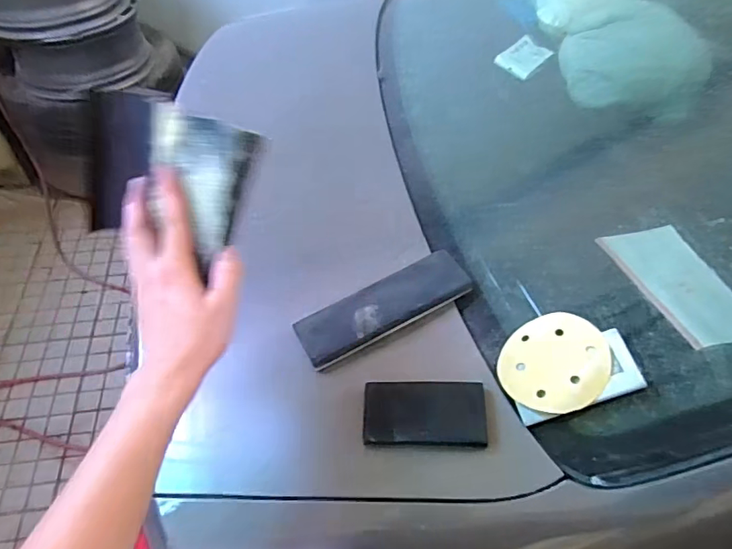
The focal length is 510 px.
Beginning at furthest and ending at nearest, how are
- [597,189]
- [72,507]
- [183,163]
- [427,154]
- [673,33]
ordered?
[673,33] > [427,154] > [597,189] > [183,163] > [72,507]

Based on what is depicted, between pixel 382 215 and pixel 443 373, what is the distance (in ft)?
0.984

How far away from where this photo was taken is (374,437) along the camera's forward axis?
58.2cm

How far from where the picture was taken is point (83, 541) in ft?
1.200

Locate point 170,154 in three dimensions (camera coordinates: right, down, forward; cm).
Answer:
(-17.2, -10.6, 45.1)

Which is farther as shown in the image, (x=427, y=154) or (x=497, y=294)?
(x=427, y=154)

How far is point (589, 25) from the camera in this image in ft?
3.654

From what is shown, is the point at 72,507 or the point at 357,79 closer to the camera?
the point at 72,507

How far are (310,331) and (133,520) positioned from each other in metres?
0.315

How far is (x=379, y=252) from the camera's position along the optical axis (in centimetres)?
80.1

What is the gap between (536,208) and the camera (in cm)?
75.3

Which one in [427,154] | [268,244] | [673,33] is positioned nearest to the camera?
[268,244]

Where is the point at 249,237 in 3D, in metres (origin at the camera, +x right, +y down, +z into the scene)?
(-0.184, -0.058, 0.814)

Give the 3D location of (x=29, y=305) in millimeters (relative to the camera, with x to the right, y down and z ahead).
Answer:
(-1605, 146, 2452)

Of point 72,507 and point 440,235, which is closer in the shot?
point 72,507

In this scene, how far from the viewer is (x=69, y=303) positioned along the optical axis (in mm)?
2481

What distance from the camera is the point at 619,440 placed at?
1.860 feet

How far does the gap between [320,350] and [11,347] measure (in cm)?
222.2

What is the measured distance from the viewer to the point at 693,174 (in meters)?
0.688

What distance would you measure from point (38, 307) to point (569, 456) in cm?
257.7

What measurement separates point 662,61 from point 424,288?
71.6 centimetres

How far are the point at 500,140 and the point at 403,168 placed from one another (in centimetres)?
16.9

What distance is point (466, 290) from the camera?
70.4cm
